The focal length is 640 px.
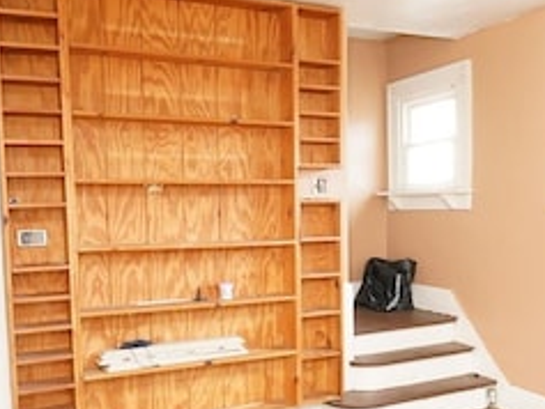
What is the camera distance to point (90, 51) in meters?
3.54

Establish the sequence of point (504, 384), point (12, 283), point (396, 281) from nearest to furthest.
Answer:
point (12, 283)
point (504, 384)
point (396, 281)

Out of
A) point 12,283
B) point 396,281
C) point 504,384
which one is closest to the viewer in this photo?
point 12,283

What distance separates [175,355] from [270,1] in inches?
83.2

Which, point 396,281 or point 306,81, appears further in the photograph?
point 396,281

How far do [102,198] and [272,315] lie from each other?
4.11ft

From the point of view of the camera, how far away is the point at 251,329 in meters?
4.02

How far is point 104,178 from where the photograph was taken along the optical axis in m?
3.57

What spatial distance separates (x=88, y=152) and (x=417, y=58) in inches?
109

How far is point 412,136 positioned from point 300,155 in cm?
157

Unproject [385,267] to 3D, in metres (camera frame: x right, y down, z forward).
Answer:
(0.93, 0.53, 5.13)

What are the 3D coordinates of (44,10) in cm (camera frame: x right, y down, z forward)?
(-114, -97, 349)

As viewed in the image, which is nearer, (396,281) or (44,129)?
(44,129)

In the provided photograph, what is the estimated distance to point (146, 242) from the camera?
3.70m

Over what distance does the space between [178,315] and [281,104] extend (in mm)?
1433

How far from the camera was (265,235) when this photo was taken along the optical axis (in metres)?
4.00

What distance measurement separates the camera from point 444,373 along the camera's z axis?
4314 millimetres

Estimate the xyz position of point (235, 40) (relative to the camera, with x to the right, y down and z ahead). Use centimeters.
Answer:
(-20, -95, 394)

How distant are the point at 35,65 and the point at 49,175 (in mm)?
568

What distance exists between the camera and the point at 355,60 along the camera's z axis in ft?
17.9

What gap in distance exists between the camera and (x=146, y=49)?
3659 millimetres

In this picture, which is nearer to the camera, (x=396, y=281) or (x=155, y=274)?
(x=155, y=274)

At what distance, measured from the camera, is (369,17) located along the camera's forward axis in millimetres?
4203
